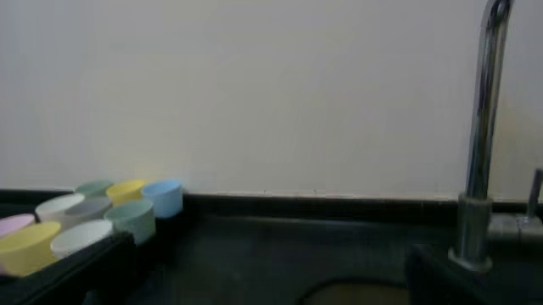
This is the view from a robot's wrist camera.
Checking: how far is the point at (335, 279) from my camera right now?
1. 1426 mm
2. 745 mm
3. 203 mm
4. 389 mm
4. 389 mm
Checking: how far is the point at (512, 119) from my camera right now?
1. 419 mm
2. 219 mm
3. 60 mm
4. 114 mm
1. 419 mm
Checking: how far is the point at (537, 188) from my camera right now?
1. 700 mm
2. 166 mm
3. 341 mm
3. 341 mm
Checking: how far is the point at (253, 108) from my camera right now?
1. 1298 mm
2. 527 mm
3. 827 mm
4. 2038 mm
2. 527 mm
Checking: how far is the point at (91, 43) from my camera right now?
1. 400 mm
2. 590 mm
2. 590 mm
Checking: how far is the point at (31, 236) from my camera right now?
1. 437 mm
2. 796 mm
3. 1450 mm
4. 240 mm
1. 437 mm
